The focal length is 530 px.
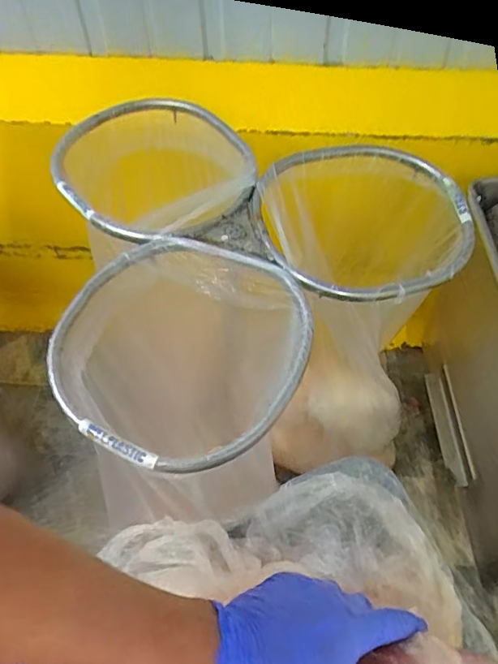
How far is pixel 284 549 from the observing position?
1.802ft

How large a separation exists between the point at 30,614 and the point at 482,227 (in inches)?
34.62

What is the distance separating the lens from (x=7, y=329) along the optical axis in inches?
67.23

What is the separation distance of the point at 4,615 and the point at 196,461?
0.310 meters

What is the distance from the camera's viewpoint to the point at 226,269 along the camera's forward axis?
0.746 metres

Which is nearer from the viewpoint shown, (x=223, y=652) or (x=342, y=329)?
(x=223, y=652)

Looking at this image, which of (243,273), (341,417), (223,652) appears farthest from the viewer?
(341,417)

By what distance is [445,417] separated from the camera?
3.735ft

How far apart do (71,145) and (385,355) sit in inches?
38.62

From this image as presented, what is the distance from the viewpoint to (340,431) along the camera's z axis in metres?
1.157

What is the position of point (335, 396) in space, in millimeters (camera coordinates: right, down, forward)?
(181, 135, 1114)

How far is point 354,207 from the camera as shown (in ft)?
3.007

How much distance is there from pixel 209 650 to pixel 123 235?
0.580m

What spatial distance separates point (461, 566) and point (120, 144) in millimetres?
1149

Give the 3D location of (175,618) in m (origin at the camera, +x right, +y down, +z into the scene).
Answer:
(-0.045, 0.176, 0.327)

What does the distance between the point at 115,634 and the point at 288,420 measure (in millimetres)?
920

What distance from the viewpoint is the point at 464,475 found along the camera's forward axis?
1.032 metres

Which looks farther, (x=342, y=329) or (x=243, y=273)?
(x=342, y=329)

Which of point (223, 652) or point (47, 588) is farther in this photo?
point (223, 652)

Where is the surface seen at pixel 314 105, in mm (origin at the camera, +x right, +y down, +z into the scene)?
(147, -507, 1195)

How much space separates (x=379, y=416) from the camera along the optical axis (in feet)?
3.610

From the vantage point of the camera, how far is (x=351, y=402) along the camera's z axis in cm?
110.4

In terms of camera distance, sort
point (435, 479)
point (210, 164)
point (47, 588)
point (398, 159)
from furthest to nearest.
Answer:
1. point (435, 479)
2. point (210, 164)
3. point (398, 159)
4. point (47, 588)
